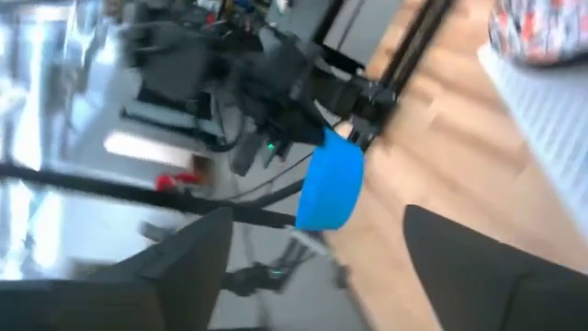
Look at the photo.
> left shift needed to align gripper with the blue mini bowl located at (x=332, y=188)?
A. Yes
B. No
B. No
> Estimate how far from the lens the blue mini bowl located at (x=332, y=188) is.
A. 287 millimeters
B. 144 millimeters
A. 287 millimeters
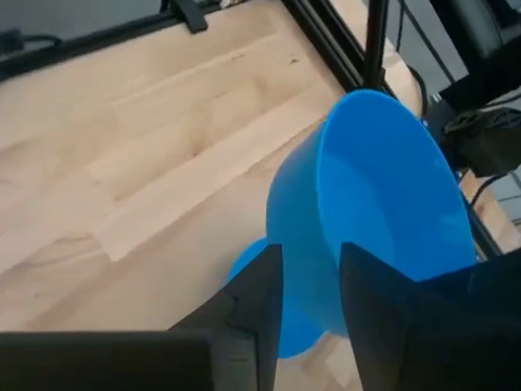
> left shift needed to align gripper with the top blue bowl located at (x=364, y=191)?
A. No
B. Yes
A. No
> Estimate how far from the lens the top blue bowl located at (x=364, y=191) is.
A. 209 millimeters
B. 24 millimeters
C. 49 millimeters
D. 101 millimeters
A. 209 millimeters
